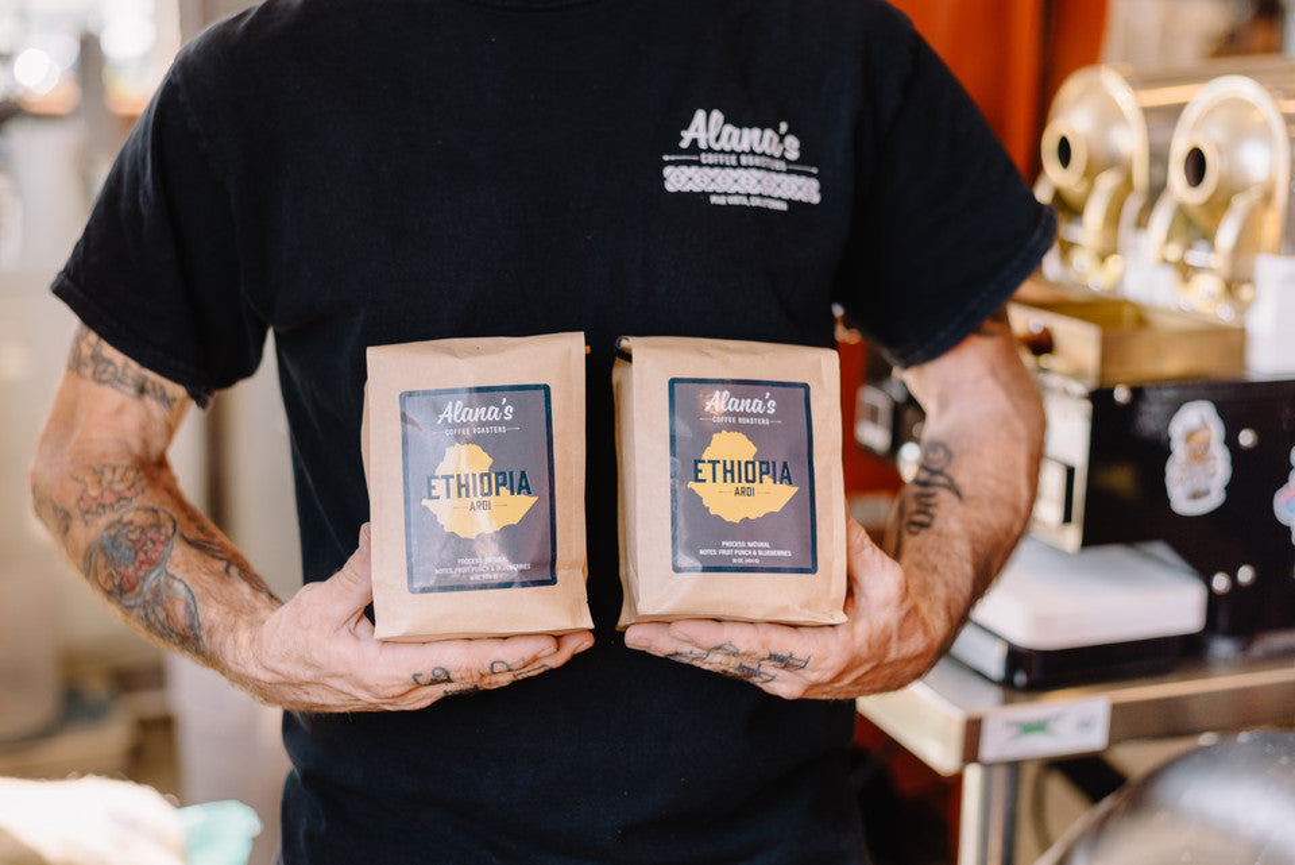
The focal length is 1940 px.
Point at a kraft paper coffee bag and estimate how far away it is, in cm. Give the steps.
Pixel: (478, 487)
Opposite edges: (475, 636), (480, 339)
Apparent size = sqrt((480 - 475)**2 + (636 - 339)**2) = 297 px
Physical size ~ 17.8 cm
Depth = focal length * physical size / apparent size = 1940 * 17.8 / 297 = 116.3 cm
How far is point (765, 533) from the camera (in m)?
1.180
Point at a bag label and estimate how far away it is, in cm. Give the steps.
Pixel: (479, 487)
Opposite edges: (476, 387), (479, 587)
Apparent size = sqrt((479 - 476)**2 + (587 - 387)**2) = 200 px
Physical size ~ 11.9 cm
Depth = focal length * physical size / apparent size = 1940 * 11.9 / 200 = 115.4 cm
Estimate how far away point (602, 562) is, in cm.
130.2
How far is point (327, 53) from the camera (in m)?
1.320
